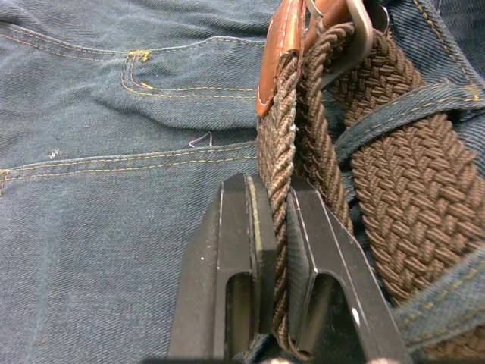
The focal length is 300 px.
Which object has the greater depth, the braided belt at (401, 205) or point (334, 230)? The braided belt at (401, 205) lies farther out.
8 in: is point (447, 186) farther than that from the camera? No.
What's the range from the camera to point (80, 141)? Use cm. I'd estimate 17.8 cm.
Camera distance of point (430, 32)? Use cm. Looks like 10.9 cm.
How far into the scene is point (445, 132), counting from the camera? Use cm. 8.9 cm or so.
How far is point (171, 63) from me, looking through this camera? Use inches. About 7.3 in from the camera.
